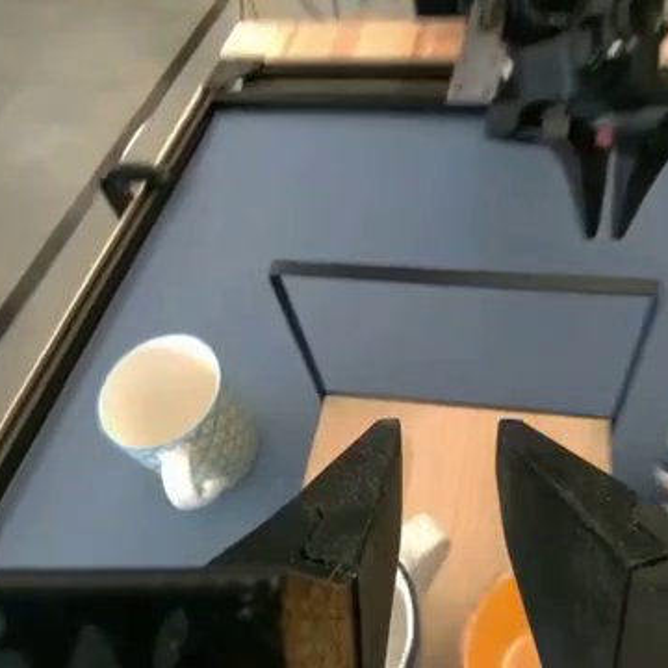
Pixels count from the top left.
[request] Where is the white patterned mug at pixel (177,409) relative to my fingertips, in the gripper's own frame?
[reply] 6.4 inches left, 5.2 inches down and 10.8 inches forward.
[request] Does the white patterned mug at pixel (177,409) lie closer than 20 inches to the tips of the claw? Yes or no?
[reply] Yes.
